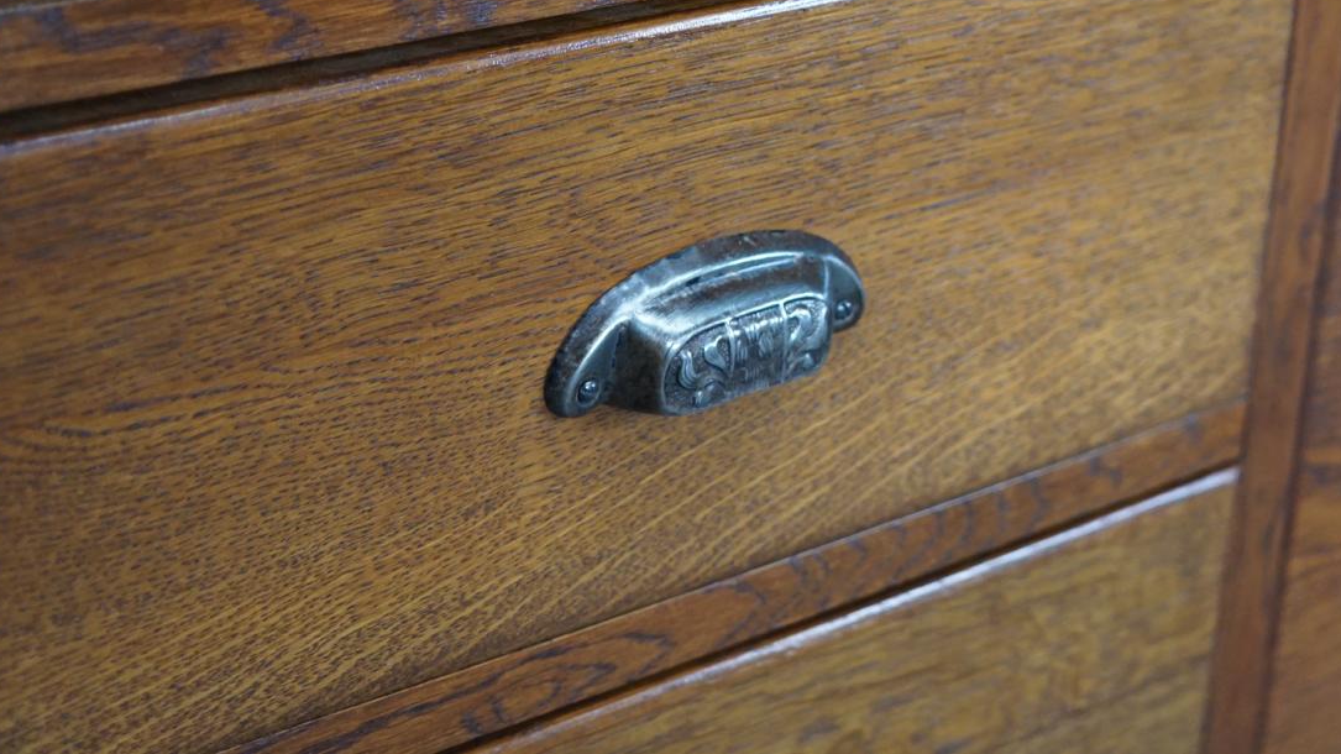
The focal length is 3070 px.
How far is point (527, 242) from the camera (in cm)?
68.4
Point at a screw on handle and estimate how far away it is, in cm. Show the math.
Location: (707, 326)
Edges: (546, 382), (854, 275)
Apparent size = sqrt((854 - 546)**2 + (382 - 275)**2) = 326 px
Physical size ~ 7.5 cm
Distance from the camera = focal length * physical size / apparent size = 3070 * 7.5 / 326 = 70.6 cm
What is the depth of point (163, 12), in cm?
62.5
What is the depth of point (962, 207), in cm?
75.5
